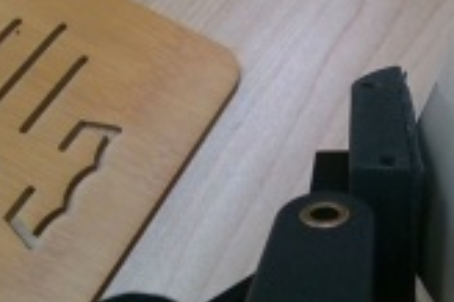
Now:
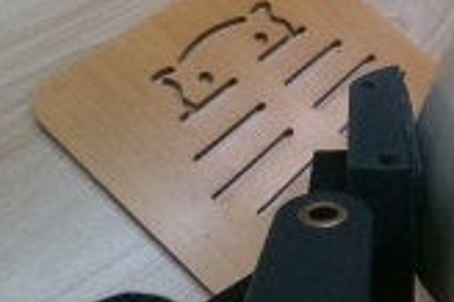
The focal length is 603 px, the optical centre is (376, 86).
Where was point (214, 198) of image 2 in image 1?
out of view
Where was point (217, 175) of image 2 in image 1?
out of view
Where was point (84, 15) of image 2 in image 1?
out of view
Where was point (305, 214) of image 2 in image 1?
on the gripper
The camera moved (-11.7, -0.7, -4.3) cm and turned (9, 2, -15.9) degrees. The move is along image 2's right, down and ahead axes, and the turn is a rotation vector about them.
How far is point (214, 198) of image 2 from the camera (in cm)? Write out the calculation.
Same point in image 1: out of view, so can't triangulate
Depth ≈ 20.9 cm
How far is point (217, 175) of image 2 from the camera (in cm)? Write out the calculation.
Same point in image 1: out of view, so can't triangulate
Depth ≈ 21.4 cm
